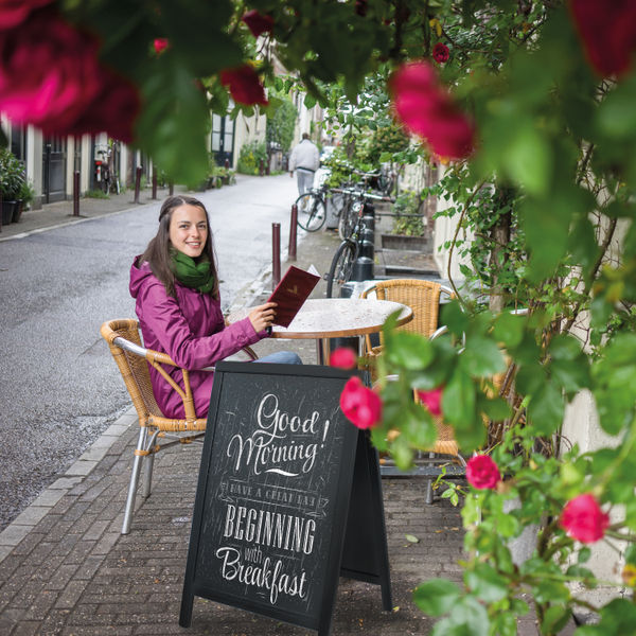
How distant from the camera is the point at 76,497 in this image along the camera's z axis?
445cm

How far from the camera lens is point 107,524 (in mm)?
4090

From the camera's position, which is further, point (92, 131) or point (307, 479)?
point (307, 479)

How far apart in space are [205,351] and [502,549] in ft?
8.08

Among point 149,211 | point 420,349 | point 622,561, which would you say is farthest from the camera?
point 149,211

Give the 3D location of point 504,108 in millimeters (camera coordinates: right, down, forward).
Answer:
(139, -157, 612)

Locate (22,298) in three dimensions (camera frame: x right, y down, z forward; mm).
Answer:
(-3317, -220, 9180)

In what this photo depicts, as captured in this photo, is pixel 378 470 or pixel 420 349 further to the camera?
pixel 378 470

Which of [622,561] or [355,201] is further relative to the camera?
[355,201]

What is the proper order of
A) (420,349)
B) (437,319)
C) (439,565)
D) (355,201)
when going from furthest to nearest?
(355,201), (437,319), (439,565), (420,349)

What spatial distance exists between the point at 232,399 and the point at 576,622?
5.28ft

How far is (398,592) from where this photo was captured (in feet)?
11.3

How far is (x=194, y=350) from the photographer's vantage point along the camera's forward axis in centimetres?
371

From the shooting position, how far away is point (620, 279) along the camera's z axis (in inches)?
39.9

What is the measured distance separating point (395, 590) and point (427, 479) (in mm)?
1217

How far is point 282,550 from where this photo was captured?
3021mm

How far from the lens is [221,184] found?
29703 mm

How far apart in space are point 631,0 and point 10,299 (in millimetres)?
9187

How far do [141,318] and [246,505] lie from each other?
1.18m

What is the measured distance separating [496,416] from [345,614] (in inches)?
95.6

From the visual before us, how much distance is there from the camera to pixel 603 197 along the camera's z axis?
11.0 feet

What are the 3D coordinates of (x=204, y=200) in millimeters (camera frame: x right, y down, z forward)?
(-3228, -3318, 23141)

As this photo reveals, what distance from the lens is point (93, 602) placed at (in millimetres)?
3314
